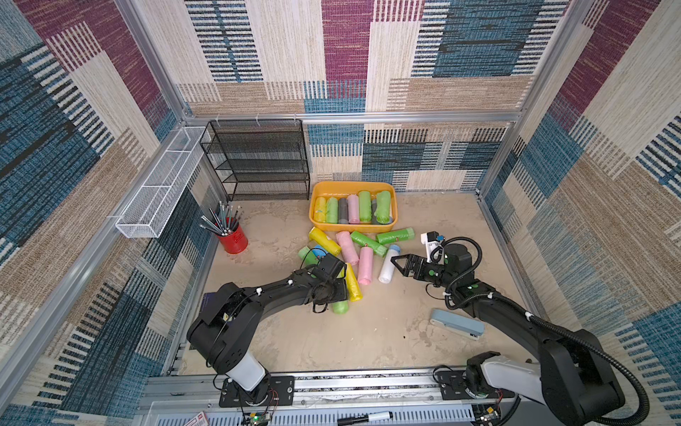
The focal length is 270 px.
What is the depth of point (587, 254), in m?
0.73
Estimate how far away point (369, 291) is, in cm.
93.3
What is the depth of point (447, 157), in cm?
112.6
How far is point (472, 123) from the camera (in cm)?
100.5
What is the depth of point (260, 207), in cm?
119.4
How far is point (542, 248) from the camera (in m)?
0.91
